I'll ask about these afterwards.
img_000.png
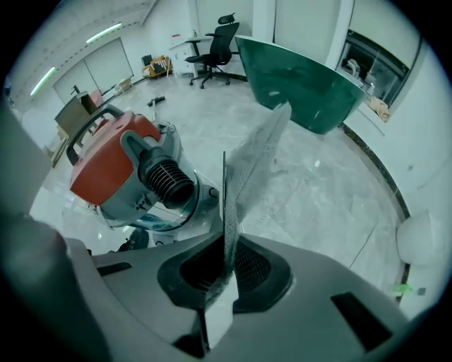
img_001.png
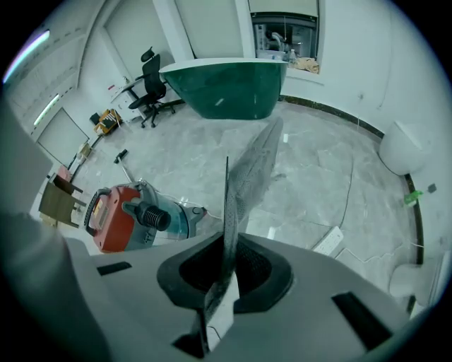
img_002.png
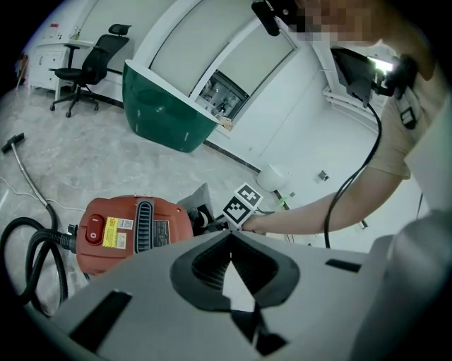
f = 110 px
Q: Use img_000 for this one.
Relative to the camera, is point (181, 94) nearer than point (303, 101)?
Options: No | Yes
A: No
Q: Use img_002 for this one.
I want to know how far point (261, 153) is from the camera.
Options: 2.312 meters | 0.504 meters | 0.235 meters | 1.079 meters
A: 2.312 meters
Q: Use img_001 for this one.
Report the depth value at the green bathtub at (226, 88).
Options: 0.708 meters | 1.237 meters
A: 0.708 meters
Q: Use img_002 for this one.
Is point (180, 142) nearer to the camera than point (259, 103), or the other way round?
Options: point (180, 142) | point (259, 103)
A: point (180, 142)
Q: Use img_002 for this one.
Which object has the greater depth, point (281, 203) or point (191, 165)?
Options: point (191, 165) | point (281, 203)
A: point (281, 203)
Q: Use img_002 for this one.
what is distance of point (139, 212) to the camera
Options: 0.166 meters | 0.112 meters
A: 0.166 meters
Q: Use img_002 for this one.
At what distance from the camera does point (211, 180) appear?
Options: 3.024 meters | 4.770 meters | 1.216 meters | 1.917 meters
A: 1.216 meters
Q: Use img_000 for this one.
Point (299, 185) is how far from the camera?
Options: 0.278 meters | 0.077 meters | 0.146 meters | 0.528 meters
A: 0.528 meters
